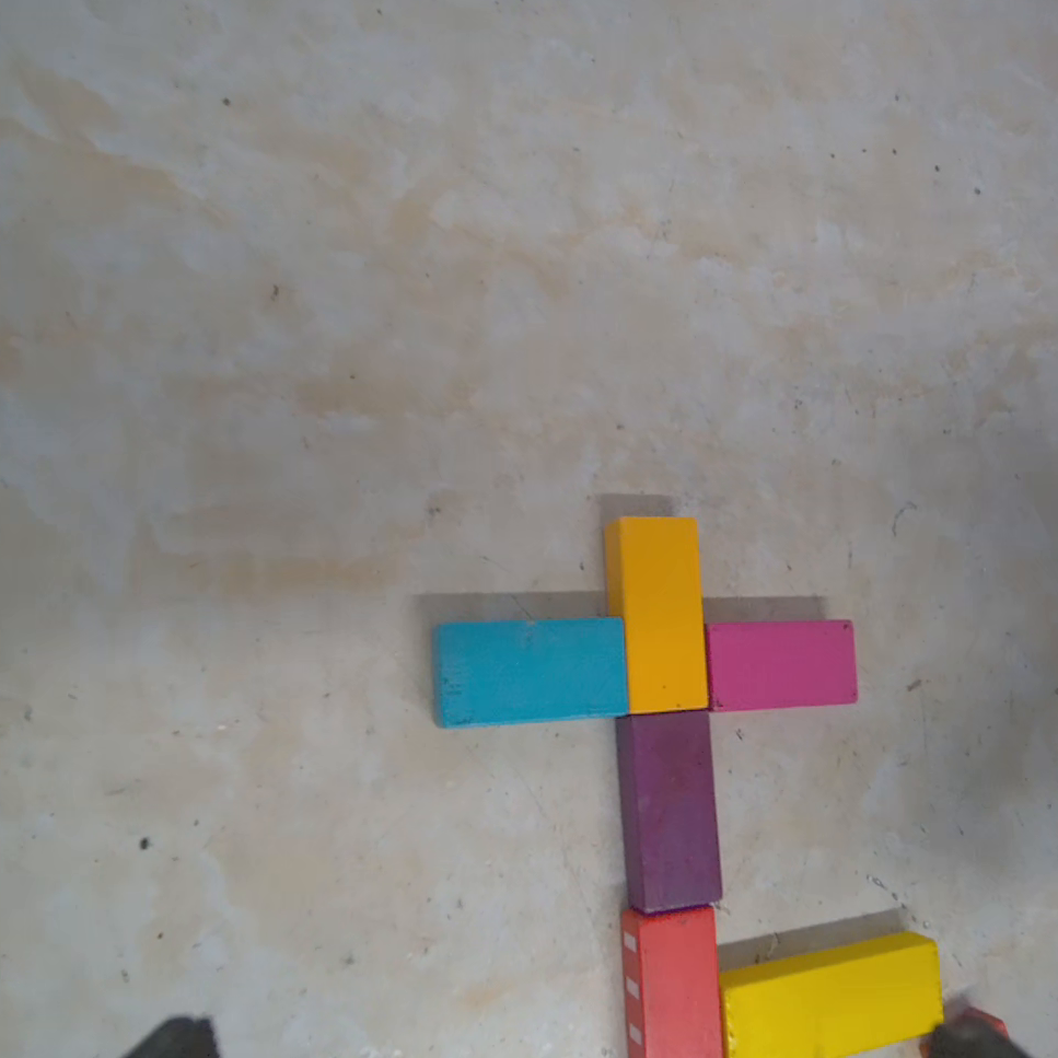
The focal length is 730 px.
The breadth of the purple block at (661,742) is about 31 mm.
From one end to the other, the teal block at (508,670) is roughly 60 mm.
The distance of the teal block at (508,670) from the red block at (669,943) is about 95 mm.
